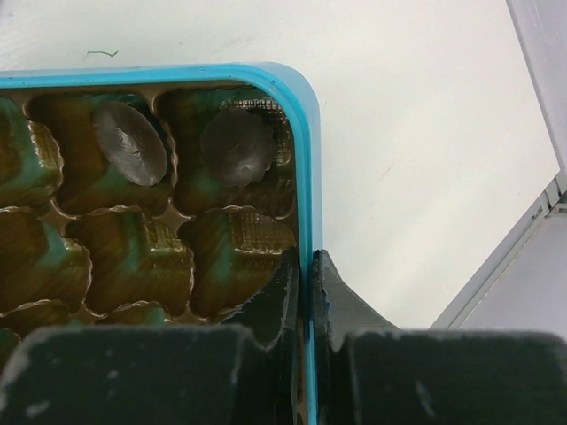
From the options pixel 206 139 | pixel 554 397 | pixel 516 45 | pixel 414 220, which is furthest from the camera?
pixel 516 45

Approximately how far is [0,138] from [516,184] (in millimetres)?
485

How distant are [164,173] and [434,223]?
0.973 ft

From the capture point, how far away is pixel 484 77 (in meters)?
0.401

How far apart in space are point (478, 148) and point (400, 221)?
0.447 feet

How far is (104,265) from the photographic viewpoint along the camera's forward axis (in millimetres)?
202

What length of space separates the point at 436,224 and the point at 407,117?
0.115 m

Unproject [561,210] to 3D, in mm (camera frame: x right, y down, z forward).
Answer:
(400, -3, 520)

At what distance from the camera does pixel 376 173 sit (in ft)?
1.141

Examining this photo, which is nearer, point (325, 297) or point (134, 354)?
point (134, 354)

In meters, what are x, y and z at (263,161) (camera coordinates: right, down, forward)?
(-0.008, -0.022, 0.170)

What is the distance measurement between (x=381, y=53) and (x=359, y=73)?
0.033 metres

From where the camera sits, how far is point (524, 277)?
0.481 metres

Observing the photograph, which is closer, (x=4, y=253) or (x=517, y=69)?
(x=4, y=253)

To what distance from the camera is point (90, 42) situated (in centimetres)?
24.4

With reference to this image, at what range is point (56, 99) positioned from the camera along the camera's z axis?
165 millimetres

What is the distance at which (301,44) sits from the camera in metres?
0.305

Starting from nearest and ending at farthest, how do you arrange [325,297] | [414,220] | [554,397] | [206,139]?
[554,397] → [325,297] → [206,139] → [414,220]

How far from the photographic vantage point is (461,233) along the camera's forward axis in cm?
40.5

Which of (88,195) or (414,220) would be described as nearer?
(88,195)

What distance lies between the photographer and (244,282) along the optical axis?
0.204 metres

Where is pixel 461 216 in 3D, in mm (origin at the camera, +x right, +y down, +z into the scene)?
(194, 4, 403)

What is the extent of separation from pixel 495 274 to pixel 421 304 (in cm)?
15.4
